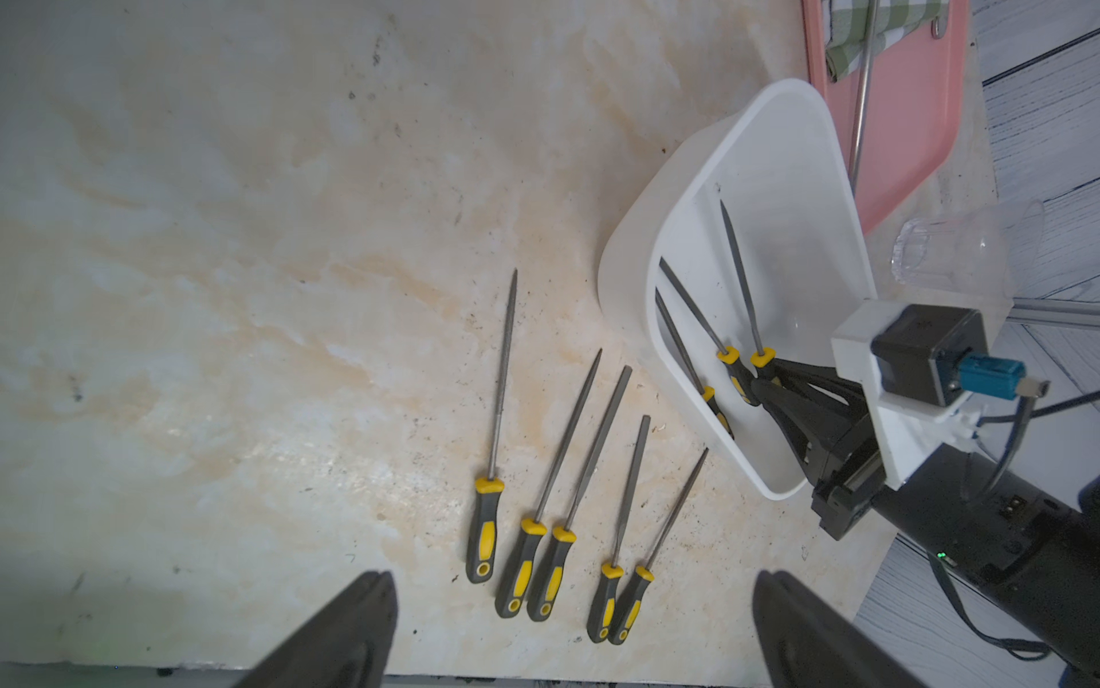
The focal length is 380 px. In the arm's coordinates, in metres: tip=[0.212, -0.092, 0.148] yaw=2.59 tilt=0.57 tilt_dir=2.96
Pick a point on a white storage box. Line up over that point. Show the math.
White storage box: at (765, 159)
Spot straight below the gripper: (430, 398)
Gap right in the image ≈ 0.213 m
Gap up in the image ≈ 0.124 m
Image right, in the arm's axes = (cos(yaw), sin(yaw)) = (cos(2.59), sin(2.59)) = (-0.852, 0.524)
Image up, in the arm's axes = (-sin(yaw), cos(yaw)) = (-0.524, -0.852)
Move = gap right × image right + gap up × image up = 0.213 × (-0.852, 0.524) + 0.124 × (-0.524, -0.852) = (-0.246, 0.006) m
New position = tip + move = (0.212, -0.092) + (-0.246, 0.006) = (-0.034, -0.086) m
Distance to move = √((-0.246)² + 0.006²) = 0.246 m
Lined up to begin with (within 0.02 m)? 0.246 ≥ 0.02, so no
